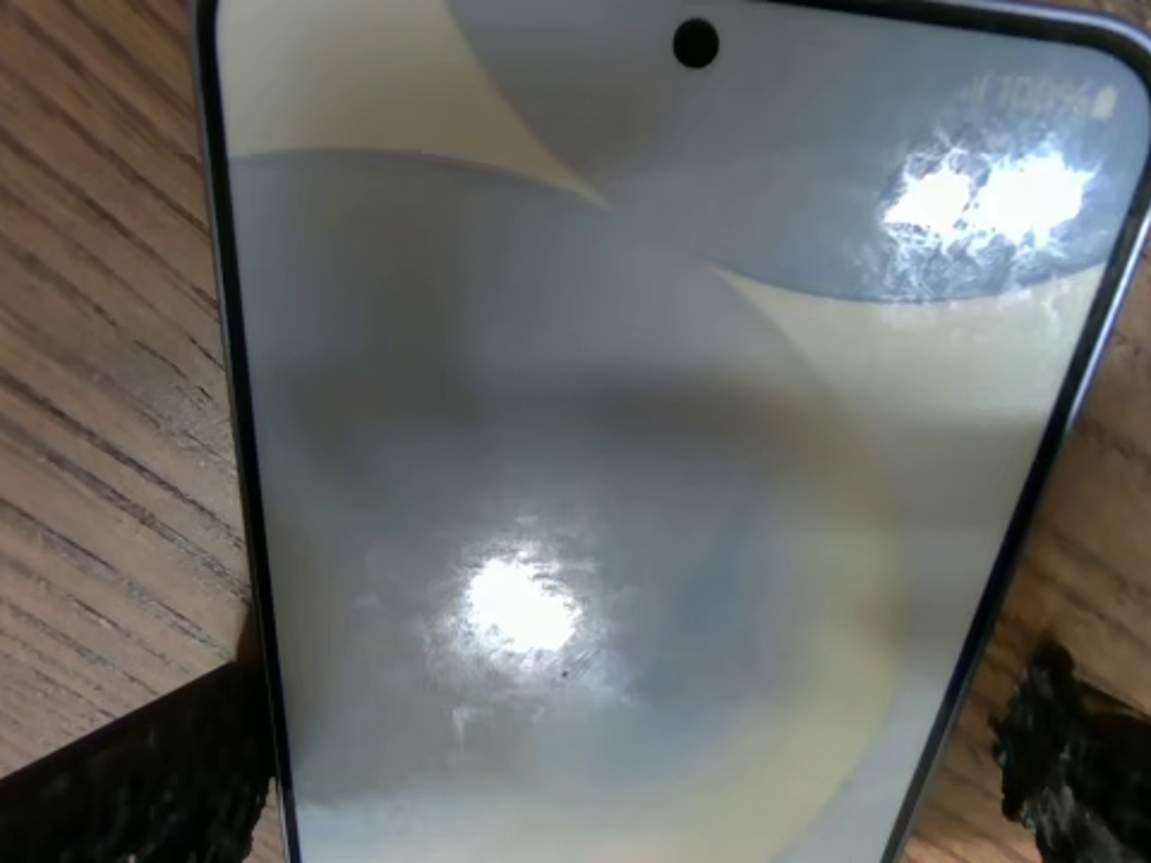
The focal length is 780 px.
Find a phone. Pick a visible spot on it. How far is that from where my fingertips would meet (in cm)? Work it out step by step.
Where the fingertips would meet: pixel (646, 708), depth ≈ 9.5 cm
Phone: pixel (677, 260), depth ≈ 7.0 cm
Forward = object depth - fingertip depth = 7.0 - 9.5 = -2.5 cm
Right of the fingertips ≈ 0.3 cm
Down from the fingertips ≈ -4.9 cm
Total distance = sqrt(forward^2 + right^2 + down^2) = sqrt((-2.5)^2 + 0.3^2 + (-4.9)^2) = 5.5 cm
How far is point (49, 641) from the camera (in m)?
0.093
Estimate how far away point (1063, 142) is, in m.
0.066
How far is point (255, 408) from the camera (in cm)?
7.8
